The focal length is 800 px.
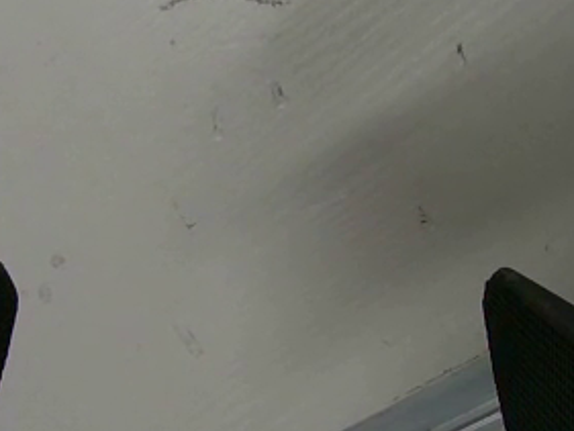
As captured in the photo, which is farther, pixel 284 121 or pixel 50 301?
pixel 50 301

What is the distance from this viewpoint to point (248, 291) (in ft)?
0.837

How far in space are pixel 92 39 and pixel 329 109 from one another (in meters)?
0.071

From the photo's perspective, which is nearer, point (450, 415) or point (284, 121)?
point (284, 121)

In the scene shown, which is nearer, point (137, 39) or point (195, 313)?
point (137, 39)

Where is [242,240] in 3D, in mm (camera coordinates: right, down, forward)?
(-14, 7, 247)

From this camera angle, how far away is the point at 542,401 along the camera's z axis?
0.118 metres

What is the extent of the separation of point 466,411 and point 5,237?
0.539 feet

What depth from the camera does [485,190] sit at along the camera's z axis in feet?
0.737

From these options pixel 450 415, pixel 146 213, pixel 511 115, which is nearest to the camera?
pixel 511 115

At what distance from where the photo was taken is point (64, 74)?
23.4 cm

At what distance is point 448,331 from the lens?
0.247 meters

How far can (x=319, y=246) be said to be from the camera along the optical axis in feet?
0.796

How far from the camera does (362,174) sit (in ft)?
0.753

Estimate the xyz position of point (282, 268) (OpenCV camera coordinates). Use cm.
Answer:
(-0.1, 1.6, 24.9)

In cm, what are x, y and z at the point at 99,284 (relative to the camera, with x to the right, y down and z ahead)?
(-6.2, 2.3, 26.6)

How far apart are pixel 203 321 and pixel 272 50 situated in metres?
0.095

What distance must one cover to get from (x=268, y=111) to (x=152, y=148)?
0.126ft

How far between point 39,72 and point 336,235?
10.1 cm

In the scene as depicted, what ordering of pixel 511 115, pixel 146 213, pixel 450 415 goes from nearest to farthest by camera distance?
pixel 511 115, pixel 146 213, pixel 450 415

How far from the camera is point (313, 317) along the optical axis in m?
0.255

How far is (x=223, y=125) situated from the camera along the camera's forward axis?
23.1 cm

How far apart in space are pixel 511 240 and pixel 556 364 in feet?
0.398
